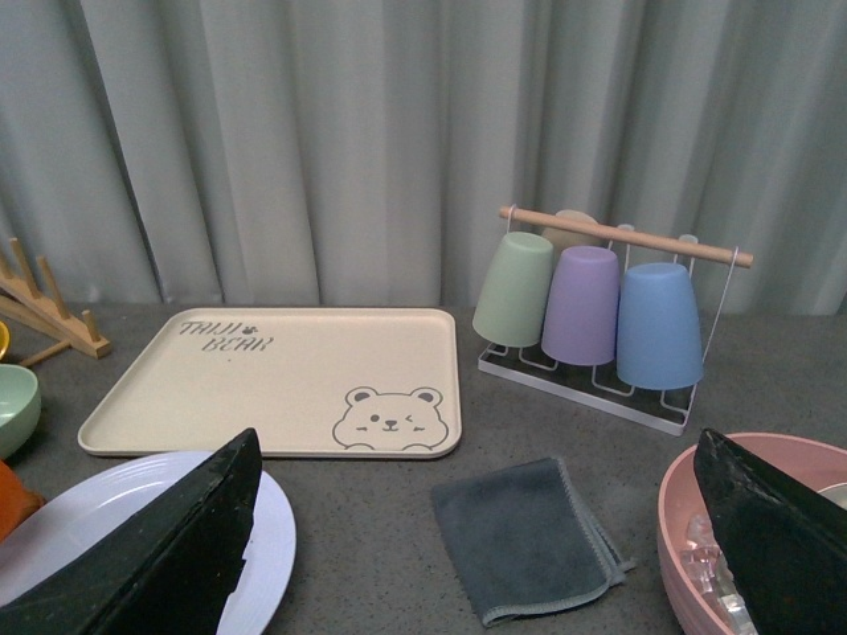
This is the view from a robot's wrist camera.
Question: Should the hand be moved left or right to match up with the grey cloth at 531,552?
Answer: Right

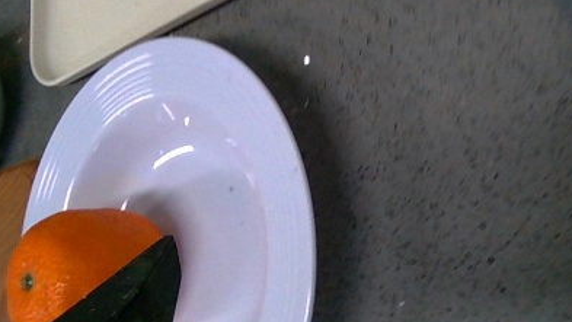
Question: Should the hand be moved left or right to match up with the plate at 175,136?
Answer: Left

